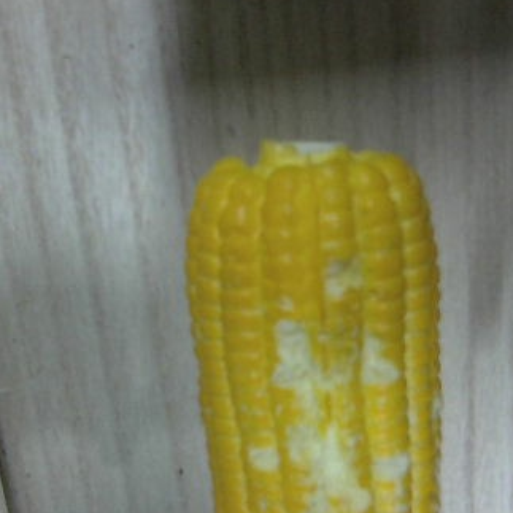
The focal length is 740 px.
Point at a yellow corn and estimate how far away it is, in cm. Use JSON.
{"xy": [313, 277], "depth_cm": 11.3}
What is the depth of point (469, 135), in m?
0.173
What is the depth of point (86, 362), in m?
0.175
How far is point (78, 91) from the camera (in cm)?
15.9
